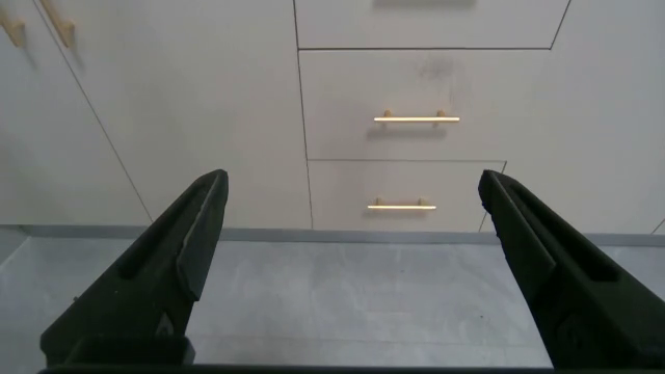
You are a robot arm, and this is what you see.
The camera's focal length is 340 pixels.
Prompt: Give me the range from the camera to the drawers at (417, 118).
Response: about 60 cm

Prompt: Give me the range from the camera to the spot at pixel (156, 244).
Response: about 9 cm

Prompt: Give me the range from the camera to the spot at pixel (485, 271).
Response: about 75 cm

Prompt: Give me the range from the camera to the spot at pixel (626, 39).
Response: about 52 cm

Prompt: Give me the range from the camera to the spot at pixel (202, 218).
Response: about 11 cm

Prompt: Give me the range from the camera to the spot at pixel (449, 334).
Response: about 69 cm

